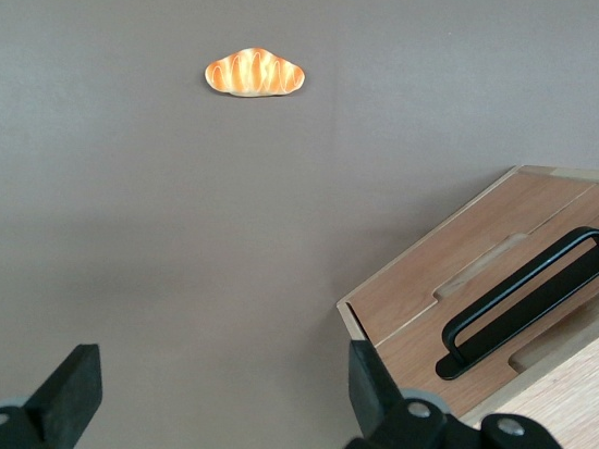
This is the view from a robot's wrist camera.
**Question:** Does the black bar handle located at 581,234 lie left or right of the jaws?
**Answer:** I'd say right.

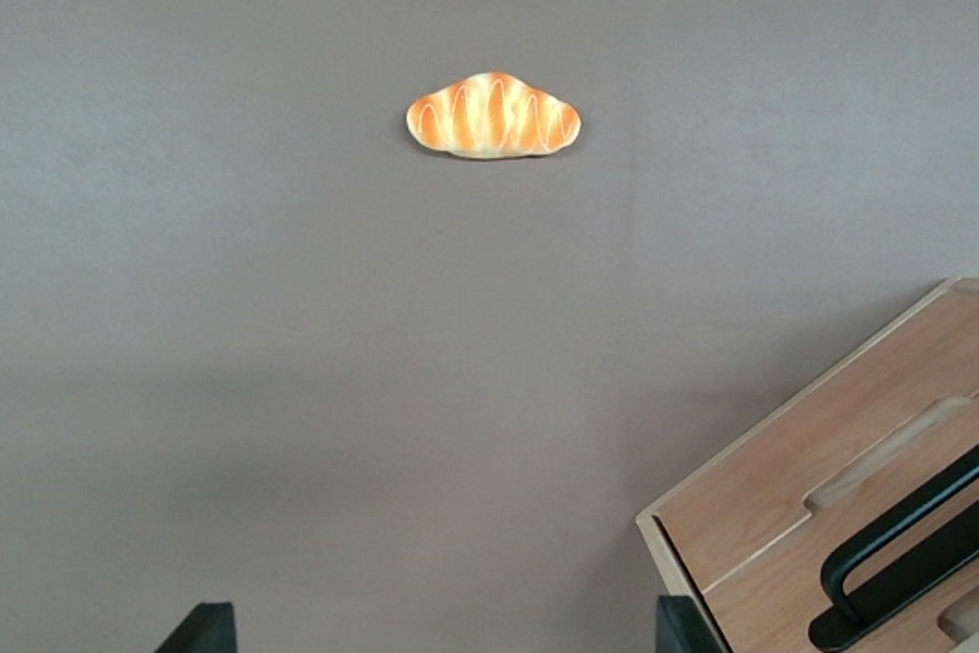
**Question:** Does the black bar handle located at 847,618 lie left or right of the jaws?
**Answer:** I'd say right.

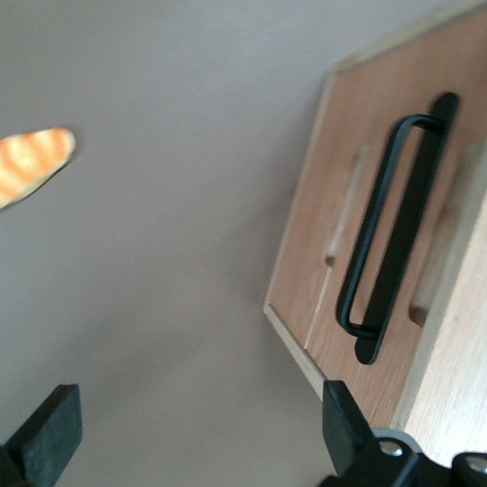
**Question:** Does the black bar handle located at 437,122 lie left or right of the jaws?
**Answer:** I'd say right.

